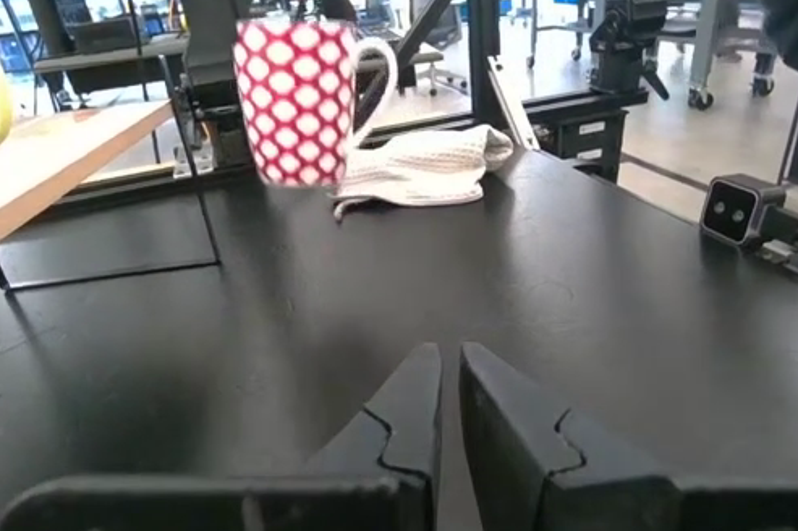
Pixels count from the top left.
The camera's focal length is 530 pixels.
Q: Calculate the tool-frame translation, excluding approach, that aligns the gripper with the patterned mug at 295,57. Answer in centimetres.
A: 8.0 left / 7.5 up
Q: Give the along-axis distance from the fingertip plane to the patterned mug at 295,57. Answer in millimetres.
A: 266
